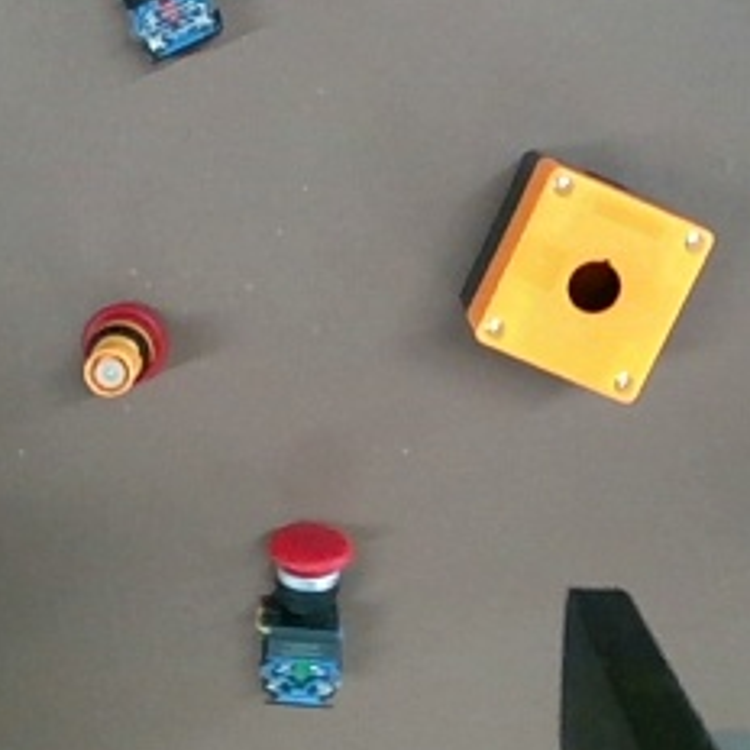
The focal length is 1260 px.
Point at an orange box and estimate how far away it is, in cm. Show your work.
Pixel: (583, 279)
Endpoints: (490, 238), (673, 320)
Size in the image = √((673 − 490)² + (320 − 238)²) = 201 px
True size ≈ 8.0 cm
Depth = focal length × true size ÷ size in the image = 1260 × 8.0 ÷ 201 = 50.1 cm
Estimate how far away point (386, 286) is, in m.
0.56
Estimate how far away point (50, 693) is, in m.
0.60
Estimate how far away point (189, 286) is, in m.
0.56
